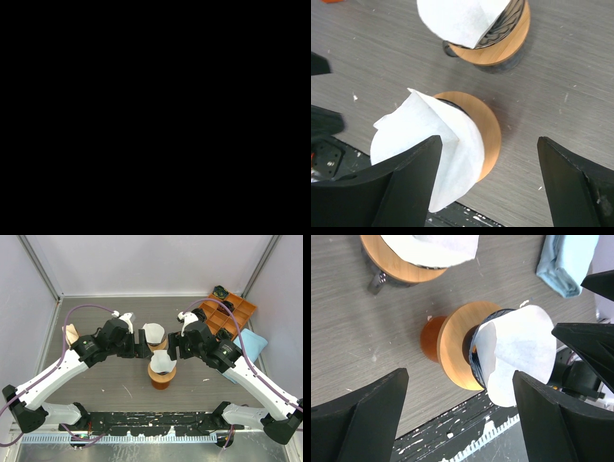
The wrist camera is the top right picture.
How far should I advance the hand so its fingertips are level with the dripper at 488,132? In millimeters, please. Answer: Around 60 mm
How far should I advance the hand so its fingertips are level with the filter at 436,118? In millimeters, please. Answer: Around 25 mm
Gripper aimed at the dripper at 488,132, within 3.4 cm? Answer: No
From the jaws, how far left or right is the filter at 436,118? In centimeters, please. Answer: Left 4.3 cm
